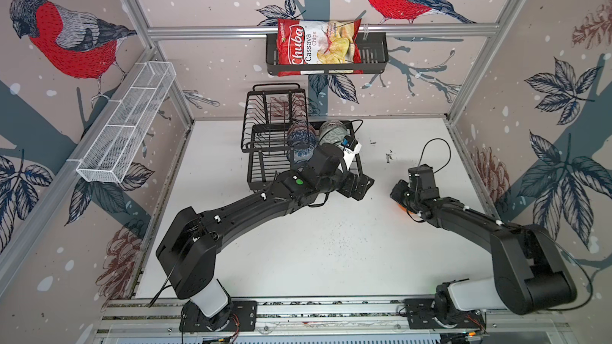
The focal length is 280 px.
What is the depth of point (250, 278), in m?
0.82
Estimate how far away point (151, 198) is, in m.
1.00
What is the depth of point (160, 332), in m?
0.73
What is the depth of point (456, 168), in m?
1.09
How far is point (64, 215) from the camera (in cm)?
65.6
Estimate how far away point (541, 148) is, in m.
0.80
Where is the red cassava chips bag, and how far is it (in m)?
(300, 41), 0.907 m
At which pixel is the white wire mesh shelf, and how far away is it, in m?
(113, 150), 0.730 m
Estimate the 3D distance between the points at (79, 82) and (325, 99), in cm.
84.4
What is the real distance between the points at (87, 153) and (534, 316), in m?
1.24
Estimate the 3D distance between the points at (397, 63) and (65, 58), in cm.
104.6
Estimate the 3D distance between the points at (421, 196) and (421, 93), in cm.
63.7
